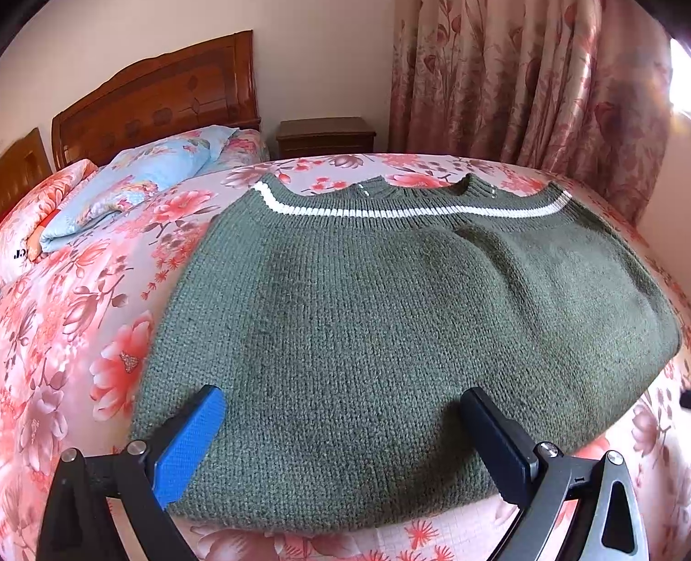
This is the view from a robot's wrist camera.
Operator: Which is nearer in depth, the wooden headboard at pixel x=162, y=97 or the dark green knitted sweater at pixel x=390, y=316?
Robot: dark green knitted sweater
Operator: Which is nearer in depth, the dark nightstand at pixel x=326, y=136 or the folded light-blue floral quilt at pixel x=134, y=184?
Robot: folded light-blue floral quilt
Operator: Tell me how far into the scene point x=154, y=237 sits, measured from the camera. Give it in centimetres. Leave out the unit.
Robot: 23.7
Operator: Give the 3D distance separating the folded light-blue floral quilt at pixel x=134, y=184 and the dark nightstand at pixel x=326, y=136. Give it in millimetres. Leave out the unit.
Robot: 869
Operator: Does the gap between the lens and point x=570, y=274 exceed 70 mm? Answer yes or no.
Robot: yes
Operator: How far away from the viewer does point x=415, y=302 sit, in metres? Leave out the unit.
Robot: 0.150
